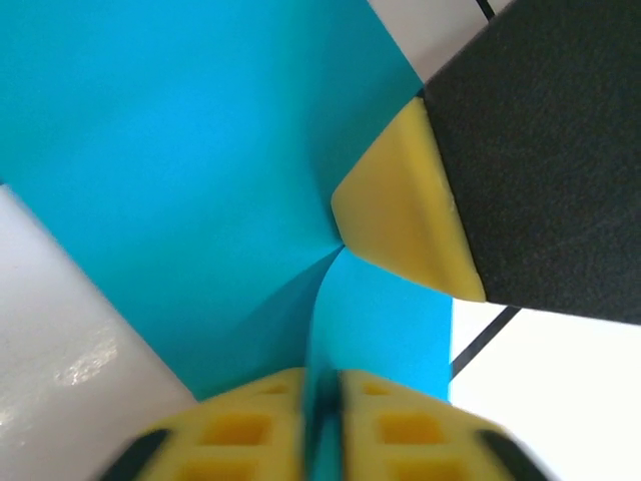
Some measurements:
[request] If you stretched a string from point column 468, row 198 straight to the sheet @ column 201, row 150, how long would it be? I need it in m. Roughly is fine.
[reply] 0.06 meters.
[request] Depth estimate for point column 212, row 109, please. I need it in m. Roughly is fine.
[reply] 0.09 meters.
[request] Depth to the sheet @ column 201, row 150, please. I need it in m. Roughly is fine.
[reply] 0.09 meters.
